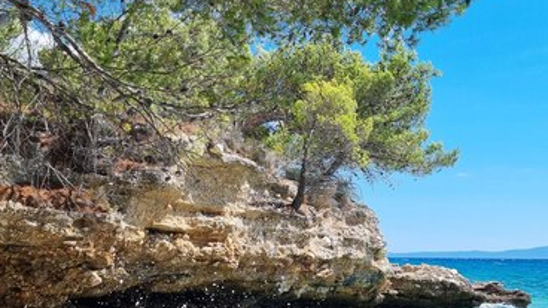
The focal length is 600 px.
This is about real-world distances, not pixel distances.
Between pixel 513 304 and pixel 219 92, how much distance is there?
22142 millimetres

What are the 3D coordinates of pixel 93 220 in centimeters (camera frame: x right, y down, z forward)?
(-292, 108, 954)

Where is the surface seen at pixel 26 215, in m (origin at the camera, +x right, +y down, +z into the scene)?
(-3.61, 0.89, 8.53)

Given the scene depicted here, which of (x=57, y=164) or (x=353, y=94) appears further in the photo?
(x=353, y=94)

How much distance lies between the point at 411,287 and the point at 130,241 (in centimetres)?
1412

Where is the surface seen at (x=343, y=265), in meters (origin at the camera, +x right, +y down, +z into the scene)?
(1.97, 3.21, 17.42)

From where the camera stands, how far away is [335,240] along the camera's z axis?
1700cm

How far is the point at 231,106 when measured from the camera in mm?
7486

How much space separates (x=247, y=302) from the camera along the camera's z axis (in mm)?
15790

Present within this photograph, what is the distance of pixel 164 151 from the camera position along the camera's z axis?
31.4 feet

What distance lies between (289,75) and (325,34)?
1252 centimetres

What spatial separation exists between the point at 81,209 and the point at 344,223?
32.6 feet

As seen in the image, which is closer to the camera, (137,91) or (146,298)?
(137,91)

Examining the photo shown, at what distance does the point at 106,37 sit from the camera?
21.5ft

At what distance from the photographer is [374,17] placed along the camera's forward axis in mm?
6384

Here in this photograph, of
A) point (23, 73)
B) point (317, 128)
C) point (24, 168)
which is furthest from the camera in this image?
point (317, 128)

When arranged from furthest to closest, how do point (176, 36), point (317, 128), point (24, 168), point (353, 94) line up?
1. point (353, 94)
2. point (317, 128)
3. point (24, 168)
4. point (176, 36)

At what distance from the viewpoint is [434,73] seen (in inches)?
879

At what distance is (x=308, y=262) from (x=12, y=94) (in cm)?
1047

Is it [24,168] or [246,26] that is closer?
[246,26]

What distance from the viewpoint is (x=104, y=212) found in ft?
32.2

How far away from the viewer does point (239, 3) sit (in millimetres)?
6520

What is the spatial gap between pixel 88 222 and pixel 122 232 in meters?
0.78
